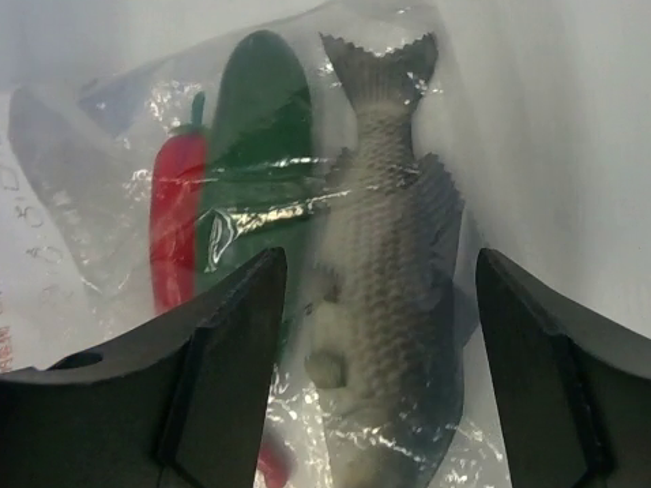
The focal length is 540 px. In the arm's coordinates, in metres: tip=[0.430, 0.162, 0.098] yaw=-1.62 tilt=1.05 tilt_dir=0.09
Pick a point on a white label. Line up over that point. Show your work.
White label: pixel (18, 312)
Spot straight below the gripper: (418, 267)
Gap right in the image ≈ -0.152 m
Gap up in the image ≈ -0.017 m
Image right, in the arm's axes = (cos(yaw), sin(yaw)) = (cos(-1.62), sin(-1.62)) = (-0.049, -0.999)
Image up, in the arm's axes = (-sin(yaw), cos(yaw)) = (0.999, -0.049)
Move = gap right × image right + gap up × image up = -0.152 × (-0.049, -0.999) + (-0.017) × (0.999, -0.049) = (-0.010, 0.153) m
Target = tip + move = (0.430, 0.162) + (-0.010, 0.153) = (0.420, 0.315) m
Length of the move = √((-0.010)² + 0.153²) = 0.153 m
Lined up to begin with (within 0.02 m)? 0.153 ≥ 0.02, so no
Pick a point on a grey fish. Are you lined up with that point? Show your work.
Grey fish: pixel (384, 357)
Spot straight below the gripper: (418, 267)
Gap right in the image ≈ -0.011 m
Gap up in the image ≈ -0.033 m
Image right, in the arm's axes = (cos(yaw), sin(yaw)) = (cos(-1.62), sin(-1.62)) = (-0.049, -0.999)
Image up, in the arm's axes = (-sin(yaw), cos(yaw)) = (0.999, -0.049)
Move = gap right × image right + gap up × image up = -0.011 × (-0.049, -0.999) + (-0.033) × (0.999, -0.049) = (-0.032, 0.013) m
Target = tip + move = (0.430, 0.162) + (-0.032, 0.013) = (0.398, 0.175) m
Length of the move = √((-0.032)² + 0.013²) = 0.035 m
Lined up (within 0.02 m)? 0.035 ≥ 0.02, so no
